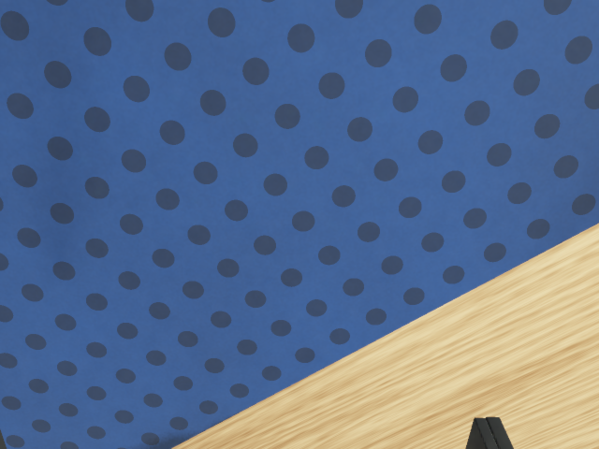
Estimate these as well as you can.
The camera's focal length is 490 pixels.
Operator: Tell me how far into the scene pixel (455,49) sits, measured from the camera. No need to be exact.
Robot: 4 in
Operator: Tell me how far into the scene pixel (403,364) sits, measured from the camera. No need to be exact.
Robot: 36 in
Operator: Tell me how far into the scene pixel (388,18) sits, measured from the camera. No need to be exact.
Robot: 3 in
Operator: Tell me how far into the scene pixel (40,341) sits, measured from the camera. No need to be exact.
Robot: 5 in
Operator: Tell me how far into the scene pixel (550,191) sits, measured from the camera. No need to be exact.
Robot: 4 in
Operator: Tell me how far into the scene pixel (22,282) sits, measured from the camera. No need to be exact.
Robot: 4 in
